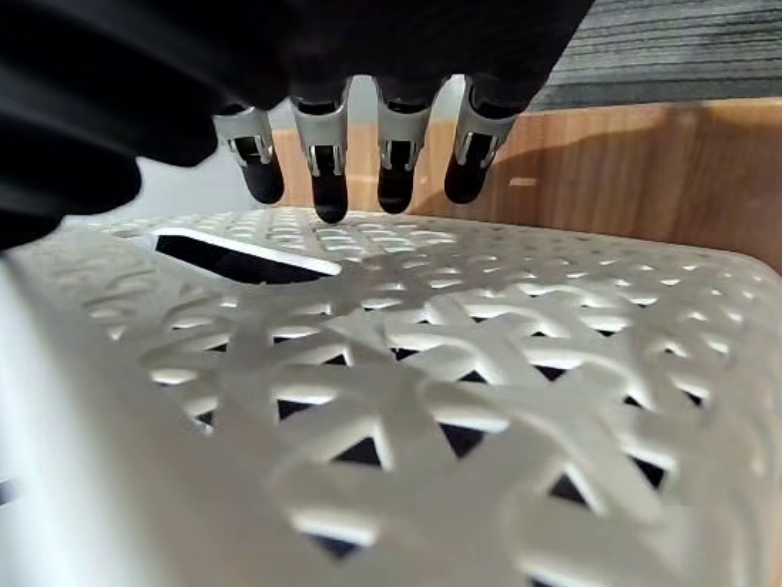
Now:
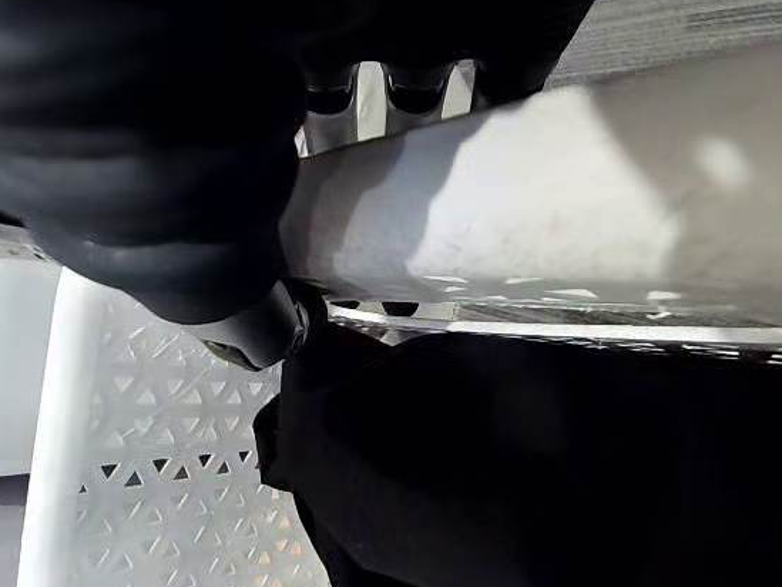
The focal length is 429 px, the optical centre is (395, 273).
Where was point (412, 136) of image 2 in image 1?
moved
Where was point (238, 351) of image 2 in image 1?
on the gripper
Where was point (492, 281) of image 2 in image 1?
moved
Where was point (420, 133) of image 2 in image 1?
moved
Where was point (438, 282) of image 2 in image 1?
moved
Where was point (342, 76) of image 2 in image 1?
on the gripper
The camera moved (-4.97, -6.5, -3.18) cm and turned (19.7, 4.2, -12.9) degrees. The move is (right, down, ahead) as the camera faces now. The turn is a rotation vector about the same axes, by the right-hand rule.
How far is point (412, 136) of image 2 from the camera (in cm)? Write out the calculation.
Match in image 1: it moved, so can't triangulate
Depth: about 6.6 cm
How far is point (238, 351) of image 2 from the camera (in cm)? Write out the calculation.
Match in image 1: it moves with the camera, so can't triangulate
Depth: about 7.3 cm
